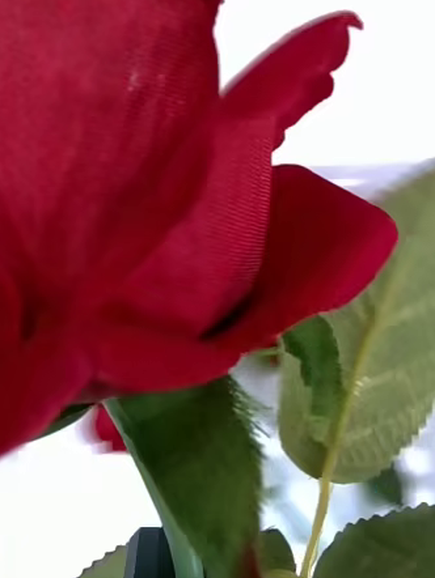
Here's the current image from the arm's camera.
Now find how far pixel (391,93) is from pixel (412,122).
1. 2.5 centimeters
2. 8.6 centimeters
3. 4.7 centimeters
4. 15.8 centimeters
1.
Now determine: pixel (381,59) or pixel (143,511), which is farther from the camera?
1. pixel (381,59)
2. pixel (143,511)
1.
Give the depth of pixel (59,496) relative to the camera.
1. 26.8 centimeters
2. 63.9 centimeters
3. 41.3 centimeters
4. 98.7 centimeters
1.
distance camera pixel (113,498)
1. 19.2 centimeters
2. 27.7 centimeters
2.
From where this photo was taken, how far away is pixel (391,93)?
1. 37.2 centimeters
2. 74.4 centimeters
1.
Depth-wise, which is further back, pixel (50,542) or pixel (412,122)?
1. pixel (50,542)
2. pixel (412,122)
2.
